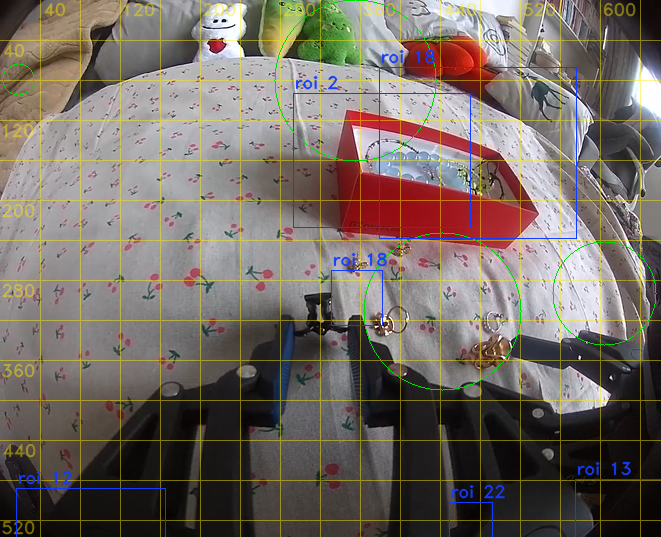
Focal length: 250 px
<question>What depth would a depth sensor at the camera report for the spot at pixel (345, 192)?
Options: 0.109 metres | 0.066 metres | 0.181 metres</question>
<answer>0.181 metres</answer>
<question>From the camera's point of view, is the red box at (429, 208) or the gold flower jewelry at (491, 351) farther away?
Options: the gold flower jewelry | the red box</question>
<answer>the red box</answer>
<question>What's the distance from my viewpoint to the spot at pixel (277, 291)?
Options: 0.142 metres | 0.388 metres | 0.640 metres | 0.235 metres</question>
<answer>0.142 metres</answer>
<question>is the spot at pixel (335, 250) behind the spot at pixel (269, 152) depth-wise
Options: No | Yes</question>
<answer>No</answer>
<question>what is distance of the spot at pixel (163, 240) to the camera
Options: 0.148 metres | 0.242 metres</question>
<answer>0.148 metres</answer>
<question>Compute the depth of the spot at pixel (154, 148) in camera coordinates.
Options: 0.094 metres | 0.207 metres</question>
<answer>0.207 metres</answer>
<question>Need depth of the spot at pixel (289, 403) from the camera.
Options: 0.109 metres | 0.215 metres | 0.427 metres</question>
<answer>0.109 metres</answer>
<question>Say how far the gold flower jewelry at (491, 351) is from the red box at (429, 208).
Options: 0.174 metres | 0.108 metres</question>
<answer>0.108 metres</answer>
